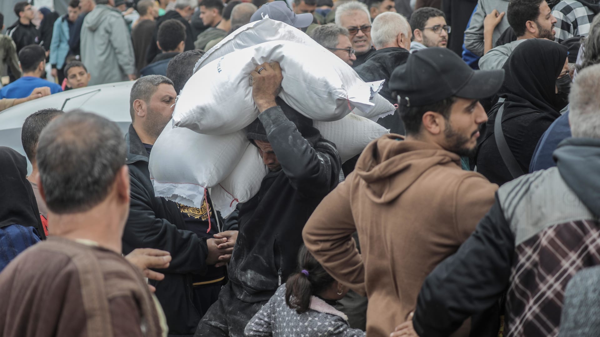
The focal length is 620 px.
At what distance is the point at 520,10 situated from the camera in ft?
14.8

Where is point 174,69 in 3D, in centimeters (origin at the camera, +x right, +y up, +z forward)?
(-102, 80, 501)

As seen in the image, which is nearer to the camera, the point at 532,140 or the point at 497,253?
the point at 497,253

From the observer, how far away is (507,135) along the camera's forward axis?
134 inches

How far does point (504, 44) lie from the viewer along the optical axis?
186 inches

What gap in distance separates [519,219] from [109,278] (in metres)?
1.16

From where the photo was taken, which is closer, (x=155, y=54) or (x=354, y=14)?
(x=354, y=14)

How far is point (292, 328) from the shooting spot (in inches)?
114

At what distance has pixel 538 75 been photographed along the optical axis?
3.42 metres

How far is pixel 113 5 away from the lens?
1002 cm

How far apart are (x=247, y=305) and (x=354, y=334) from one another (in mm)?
592

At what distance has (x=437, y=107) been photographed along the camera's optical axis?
2.06m

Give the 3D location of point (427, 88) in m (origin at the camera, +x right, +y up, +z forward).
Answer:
(0.42, 0.27, 2.05)

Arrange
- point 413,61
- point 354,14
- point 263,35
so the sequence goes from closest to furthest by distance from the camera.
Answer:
point 413,61
point 263,35
point 354,14

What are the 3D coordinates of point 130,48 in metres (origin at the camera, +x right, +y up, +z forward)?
(-2.60, 1.85, 9.48)

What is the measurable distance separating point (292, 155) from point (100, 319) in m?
1.35

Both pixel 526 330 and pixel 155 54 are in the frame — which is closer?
pixel 526 330

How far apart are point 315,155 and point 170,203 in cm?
125

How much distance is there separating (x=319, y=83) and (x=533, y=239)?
1.29 m

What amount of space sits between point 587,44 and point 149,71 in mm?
5090

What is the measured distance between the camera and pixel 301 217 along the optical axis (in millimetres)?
3023

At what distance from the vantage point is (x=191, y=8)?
1020 centimetres

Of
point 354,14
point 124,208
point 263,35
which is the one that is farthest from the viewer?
point 354,14
